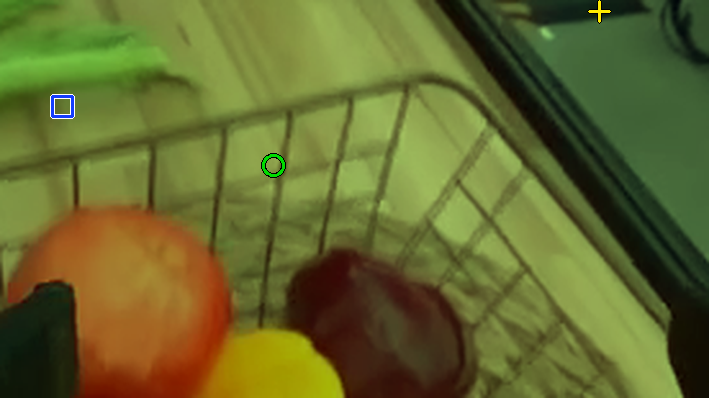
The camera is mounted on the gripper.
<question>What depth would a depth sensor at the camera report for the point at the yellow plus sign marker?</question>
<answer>Around 2283 millimetres</answer>
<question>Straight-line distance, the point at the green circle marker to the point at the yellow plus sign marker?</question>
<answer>Around 1997 millimetres</answer>
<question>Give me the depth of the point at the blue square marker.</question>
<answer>Around 462 millimetres</answer>
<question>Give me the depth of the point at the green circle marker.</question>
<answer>Around 482 millimetres</answer>
